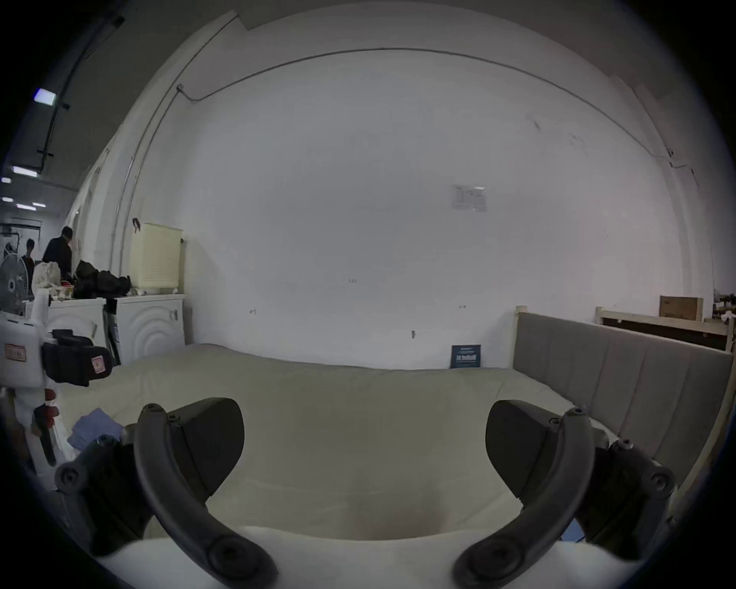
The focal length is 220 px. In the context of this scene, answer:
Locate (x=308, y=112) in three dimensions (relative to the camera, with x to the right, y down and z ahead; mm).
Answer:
(-448, -1366, 1213)

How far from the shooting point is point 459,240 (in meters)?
1.13

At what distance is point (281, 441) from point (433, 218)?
122.2 centimetres

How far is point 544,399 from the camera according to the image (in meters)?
0.56

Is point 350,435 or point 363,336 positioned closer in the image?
point 350,435

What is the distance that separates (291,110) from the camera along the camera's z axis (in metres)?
1.23

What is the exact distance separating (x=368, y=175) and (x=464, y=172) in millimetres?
591

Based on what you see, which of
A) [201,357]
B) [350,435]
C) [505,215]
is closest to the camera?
[350,435]

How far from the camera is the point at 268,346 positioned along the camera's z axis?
1.25 meters

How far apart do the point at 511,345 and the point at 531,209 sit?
865 millimetres

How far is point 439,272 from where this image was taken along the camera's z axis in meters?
1.14

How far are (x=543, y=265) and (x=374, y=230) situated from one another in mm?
1080

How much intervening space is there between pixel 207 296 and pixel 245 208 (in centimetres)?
68.8

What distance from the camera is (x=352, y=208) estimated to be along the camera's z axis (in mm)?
1188

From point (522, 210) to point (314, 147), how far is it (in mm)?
1409

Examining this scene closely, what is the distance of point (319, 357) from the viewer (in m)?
1.21

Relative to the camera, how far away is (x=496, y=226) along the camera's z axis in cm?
110.2

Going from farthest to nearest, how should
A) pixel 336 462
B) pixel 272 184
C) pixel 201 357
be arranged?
1. pixel 272 184
2. pixel 201 357
3. pixel 336 462

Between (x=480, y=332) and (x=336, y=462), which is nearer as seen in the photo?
(x=336, y=462)

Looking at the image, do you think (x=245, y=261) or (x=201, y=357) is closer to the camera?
(x=201, y=357)

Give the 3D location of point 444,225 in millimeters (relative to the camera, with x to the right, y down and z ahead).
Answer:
(428, -391, 1137)

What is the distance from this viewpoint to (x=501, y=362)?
1.10 meters

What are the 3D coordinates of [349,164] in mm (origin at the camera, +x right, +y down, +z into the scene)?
(-119, -805, 1186)
